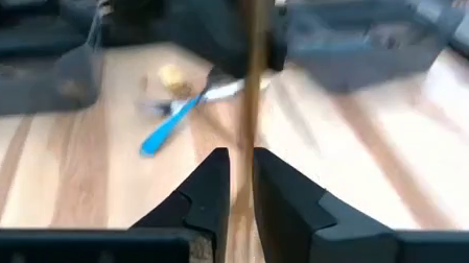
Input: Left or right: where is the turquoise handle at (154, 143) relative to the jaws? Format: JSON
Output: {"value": "left"}
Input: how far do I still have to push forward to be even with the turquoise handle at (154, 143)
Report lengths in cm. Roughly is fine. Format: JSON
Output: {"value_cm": 23}
